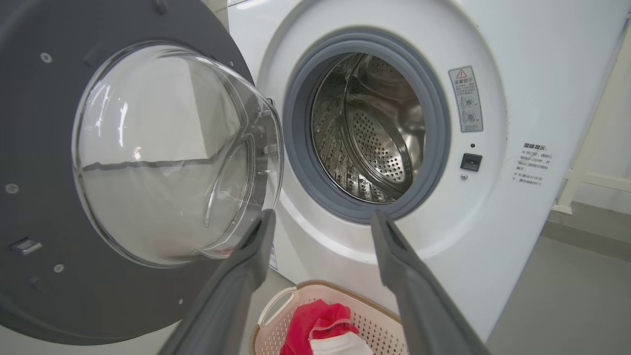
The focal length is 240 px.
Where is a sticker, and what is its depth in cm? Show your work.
Position in the image: (463, 79)
Edge pixels: (460, 68), (473, 131)
Size in pixels = sqrt((473 - 460)**2 + (131 - 68)**2) = 64 px
True size ~ 8.1 cm
Distance from the camera = focal length * true size / size in pixels = 240 * 8.1 / 64 = 30.4 cm
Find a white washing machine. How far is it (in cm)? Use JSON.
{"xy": [430, 92], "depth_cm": 32.4}
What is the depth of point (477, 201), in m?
0.328
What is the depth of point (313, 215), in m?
0.558
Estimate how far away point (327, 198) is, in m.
0.522
